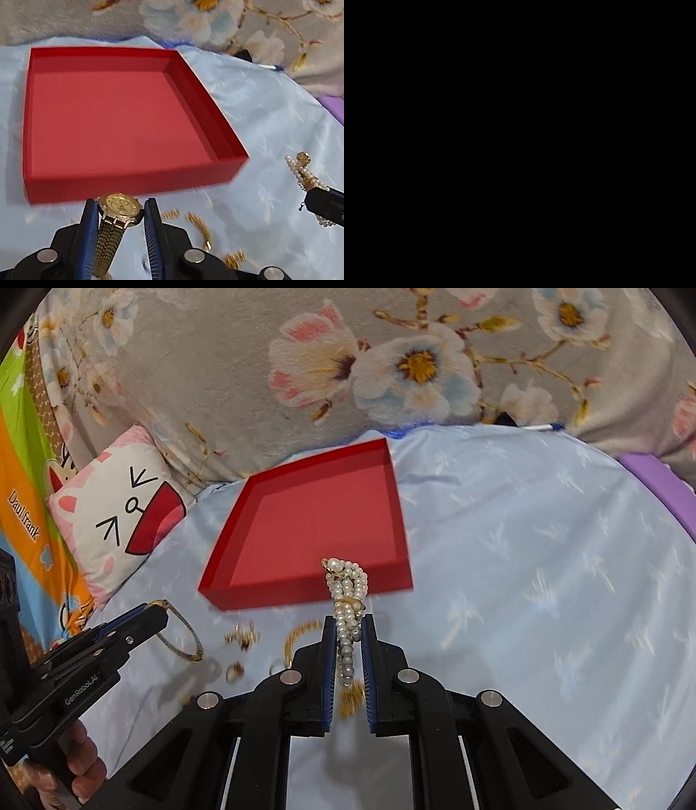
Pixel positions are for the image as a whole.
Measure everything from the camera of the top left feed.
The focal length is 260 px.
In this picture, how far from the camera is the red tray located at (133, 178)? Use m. It's about 0.241 meters away.
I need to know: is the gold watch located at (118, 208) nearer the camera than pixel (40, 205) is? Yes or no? Yes.
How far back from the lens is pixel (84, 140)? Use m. The depth is 0.306 meters.
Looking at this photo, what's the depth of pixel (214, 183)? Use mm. About 309 millimeters.
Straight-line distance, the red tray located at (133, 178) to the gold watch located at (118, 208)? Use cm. Somewhere around 12.1 centimeters.
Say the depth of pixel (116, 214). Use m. Roughly 0.118 meters.
